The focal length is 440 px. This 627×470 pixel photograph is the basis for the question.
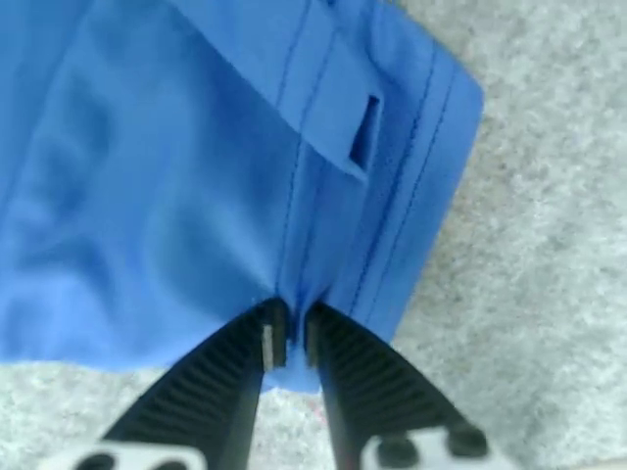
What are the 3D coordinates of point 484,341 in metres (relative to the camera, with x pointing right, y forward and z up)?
(0.064, 0.163, -0.039)

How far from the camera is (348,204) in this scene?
0.402ft

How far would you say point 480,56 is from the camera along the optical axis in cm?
11.4

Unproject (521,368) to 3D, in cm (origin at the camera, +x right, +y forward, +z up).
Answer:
(8.1, 17.2, -5.1)

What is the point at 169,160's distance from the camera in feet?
0.39

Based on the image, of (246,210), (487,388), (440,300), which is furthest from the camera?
(487,388)

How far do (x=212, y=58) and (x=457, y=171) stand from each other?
0.07m

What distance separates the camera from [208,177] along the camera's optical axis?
11.9 centimetres

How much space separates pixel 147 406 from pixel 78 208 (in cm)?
6.3

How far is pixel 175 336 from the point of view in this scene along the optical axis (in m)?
0.13

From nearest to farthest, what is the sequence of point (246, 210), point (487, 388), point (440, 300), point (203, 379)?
point (203, 379) < point (246, 210) < point (440, 300) < point (487, 388)

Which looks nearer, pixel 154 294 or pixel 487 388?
pixel 154 294

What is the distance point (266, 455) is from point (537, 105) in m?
0.16

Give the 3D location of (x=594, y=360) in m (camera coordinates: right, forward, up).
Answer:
(0.110, 0.173, -0.049)

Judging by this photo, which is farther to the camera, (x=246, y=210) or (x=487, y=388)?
(x=487, y=388)

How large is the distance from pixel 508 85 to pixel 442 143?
2.5 cm

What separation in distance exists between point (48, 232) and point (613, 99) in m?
0.16

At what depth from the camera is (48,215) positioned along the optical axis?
0.12 meters

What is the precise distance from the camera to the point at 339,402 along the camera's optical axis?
0.09 meters

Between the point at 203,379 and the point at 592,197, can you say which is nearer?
the point at 203,379

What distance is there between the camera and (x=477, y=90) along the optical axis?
0.378 ft

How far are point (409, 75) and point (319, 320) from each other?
0.221 feet

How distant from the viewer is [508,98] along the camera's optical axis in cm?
12.1
